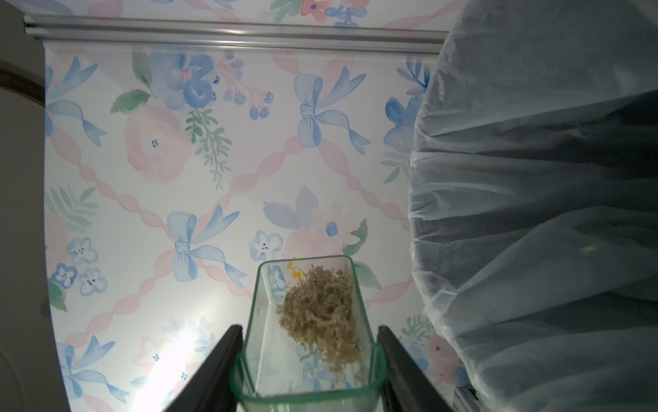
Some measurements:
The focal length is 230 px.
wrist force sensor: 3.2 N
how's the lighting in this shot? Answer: It's fairly dim overall, with a bright glare spot near the lower left.
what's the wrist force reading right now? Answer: The wrist force sensor reads 3.2 N.
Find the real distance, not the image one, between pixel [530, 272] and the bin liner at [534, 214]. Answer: 5.6 cm.
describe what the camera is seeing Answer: A gripper holds a clear container with a clump of dry, brownish crumbly material over a floral-and-ribbon patterned surface, with a translucent plastic bag on the right.
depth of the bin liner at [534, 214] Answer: 19.6 cm.
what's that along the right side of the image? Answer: It's a crinkled, translucent whitish plastic bag or liner.
